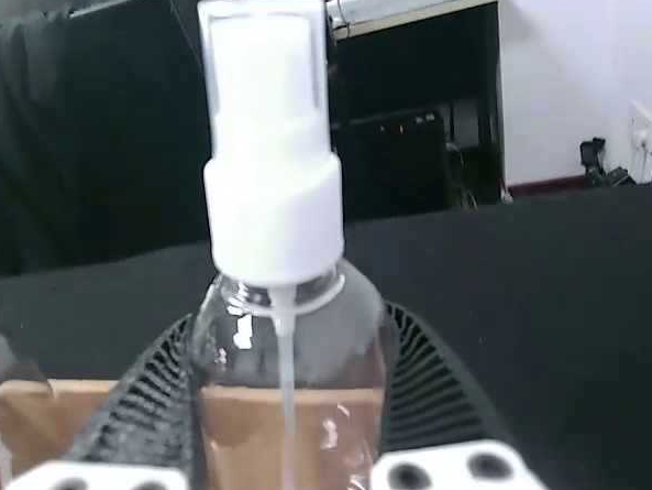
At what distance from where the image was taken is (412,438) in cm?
8.9

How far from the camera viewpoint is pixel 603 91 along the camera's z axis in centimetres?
137.7

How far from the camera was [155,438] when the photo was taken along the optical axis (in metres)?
0.086

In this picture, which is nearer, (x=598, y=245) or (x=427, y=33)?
(x=598, y=245)

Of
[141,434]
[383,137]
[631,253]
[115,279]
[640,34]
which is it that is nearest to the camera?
[141,434]

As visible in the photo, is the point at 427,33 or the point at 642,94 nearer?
the point at 642,94

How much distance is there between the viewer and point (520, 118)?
150.8 centimetres

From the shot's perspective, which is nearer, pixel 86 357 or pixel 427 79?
pixel 86 357

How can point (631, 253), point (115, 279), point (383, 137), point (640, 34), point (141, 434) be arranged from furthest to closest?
point (383, 137), point (640, 34), point (115, 279), point (631, 253), point (141, 434)

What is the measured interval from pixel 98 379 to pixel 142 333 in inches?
1.18

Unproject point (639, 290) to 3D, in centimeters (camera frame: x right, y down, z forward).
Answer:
(12.9, 1.8, 21.0)

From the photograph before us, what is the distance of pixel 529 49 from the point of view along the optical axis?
1406mm

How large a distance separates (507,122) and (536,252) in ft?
4.667

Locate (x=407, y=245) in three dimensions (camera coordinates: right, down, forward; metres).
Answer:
(0.043, 0.000, 0.266)

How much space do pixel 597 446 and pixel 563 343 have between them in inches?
1.73

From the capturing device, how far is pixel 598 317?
20.2 cm

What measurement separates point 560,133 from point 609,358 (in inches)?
57.71

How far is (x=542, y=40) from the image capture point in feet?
4.516

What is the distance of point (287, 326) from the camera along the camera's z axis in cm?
10.1

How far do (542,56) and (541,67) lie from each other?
0.099 feet

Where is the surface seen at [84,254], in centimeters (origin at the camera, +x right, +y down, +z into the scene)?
(-30.2, 1.2, 61.9)

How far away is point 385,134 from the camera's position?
1.373 m

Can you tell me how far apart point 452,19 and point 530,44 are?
228 millimetres
